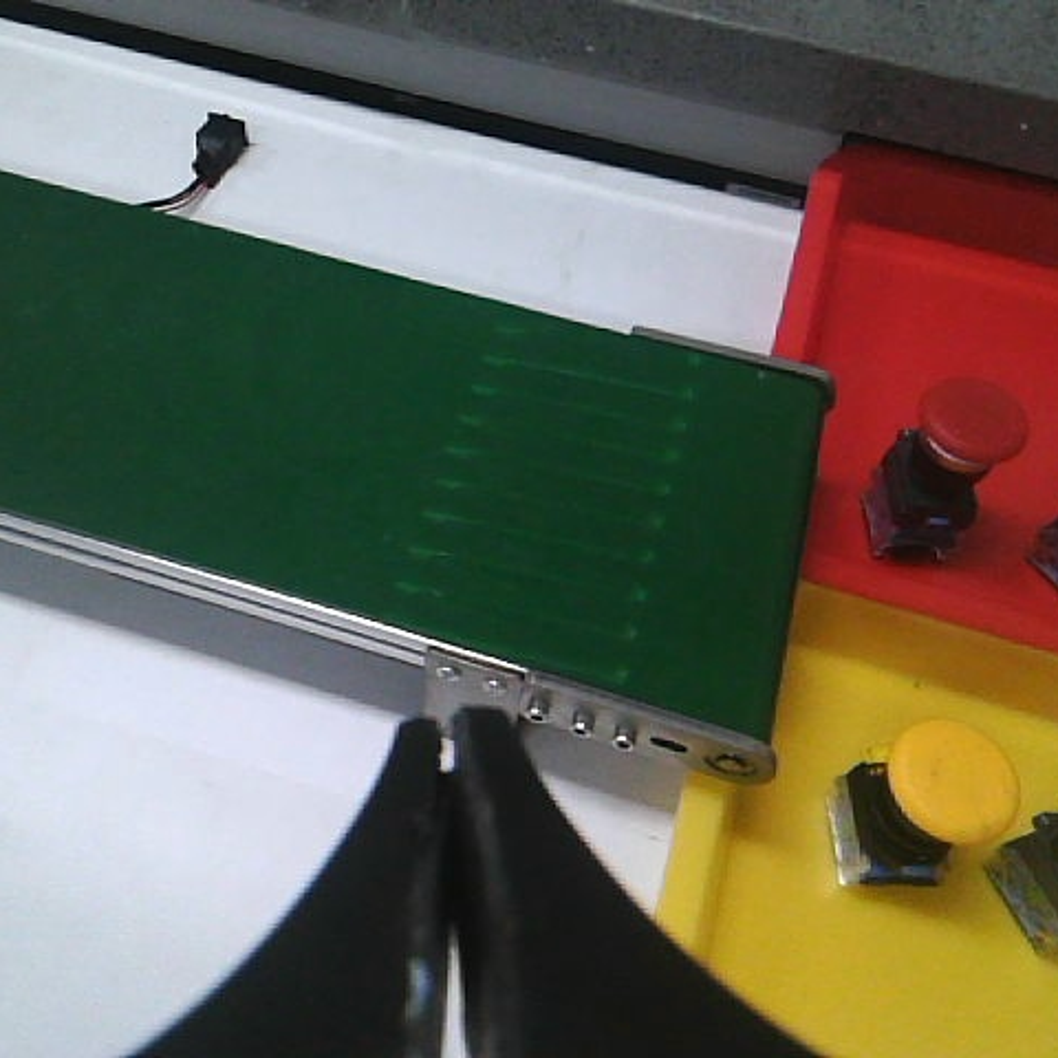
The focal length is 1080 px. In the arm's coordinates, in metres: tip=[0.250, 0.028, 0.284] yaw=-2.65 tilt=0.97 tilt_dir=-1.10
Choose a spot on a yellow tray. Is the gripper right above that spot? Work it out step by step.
Yellow tray: at (867, 970)
Going straight down, the gripper lands: below the image
Offset right in the image ≈ 0.138 m
Offset up in the image ≈ 0.040 m
Image right, in the arm's axes = (cos(yaw), sin(yaw)) = (cos(-2.65), sin(-2.65)) = (-0.882, -0.472)
Image up, in the arm's axes = (-sin(yaw), cos(yaw)) = (0.472, -0.882)
Move = offset right × image right + offset up × image up = 0.138 × (-0.882, -0.472) + 0.040 × (0.472, -0.882) = (-0.103, -0.100) m
Goal = tip + move = (0.250, 0.028) + (-0.103, -0.100) = (0.147, -0.072) m
Distance to move = √((-0.103)² + (-0.100)²) = 0.144 m
Lined up (within 0.02 m)? 0.144 ≥ 0.02, so no
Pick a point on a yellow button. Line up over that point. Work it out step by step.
Yellow button: at (951, 776)
Going straight down, the gripper lands: below the image
Offset right in the image ≈ 0.147 m
Offset up in the image ≈ 0.077 m
Image right, in the arm's axes = (cos(yaw), sin(yaw)) = (cos(-2.65), sin(-2.65)) = (-0.882, -0.472)
Image up, in the arm's axes = (-sin(yaw), cos(yaw)) = (0.472, -0.882)
Move = offset right × image right + offset up × image up = 0.147 × (-0.882, -0.472) + 0.077 × (0.472, -0.882) = (-0.093, -0.137) m
Goal = tip + move = (0.250, 0.028) + (-0.093, -0.137) = (0.157, -0.109) m
Distance to move = √((-0.093)² + (-0.137)²) = 0.166 m
Lined up already (within 0.02 m)? 0.166 ≥ 0.02, so no
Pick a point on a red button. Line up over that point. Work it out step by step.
Red button: at (970, 417)
Going straight down, the gripper lands: below the image
Offset right in the image ≈ 0.185 m
Offset up in the image ≈ 0.204 m
Image right, in the arm's axes = (cos(yaw), sin(yaw)) = (cos(-2.65), sin(-2.65)) = (-0.882, -0.472)
Image up, in the arm's axes = (-sin(yaw), cos(yaw)) = (0.472, -0.882)
Move = offset right × image right + offset up × image up = 0.185 × (-0.882, -0.472) + 0.204 × (0.472, -0.882) = (-0.067, -0.267) m
Goal = tip + move = (0.250, 0.028) + (-0.067, -0.267) = (0.183, -0.239) m
Distance to move = √((-0.067)² + (-0.267)²) = 0.275 m
Lined up already (within 0.02 m)? 0.275 ≥ 0.02, so no
